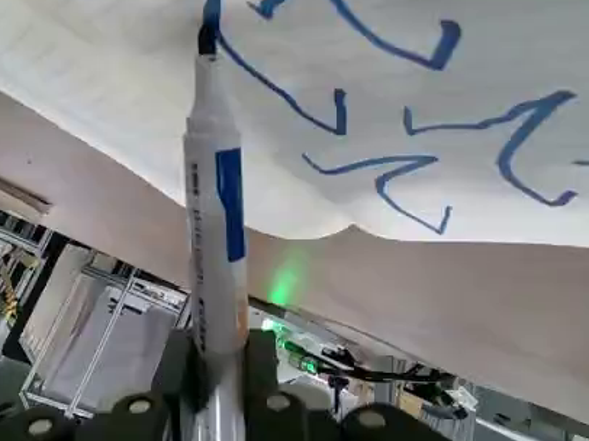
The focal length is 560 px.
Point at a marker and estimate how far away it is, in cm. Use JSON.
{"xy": [212, 138], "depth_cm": 12.3}
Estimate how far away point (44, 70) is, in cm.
20.6
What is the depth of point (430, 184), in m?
0.17
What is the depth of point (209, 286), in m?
0.13
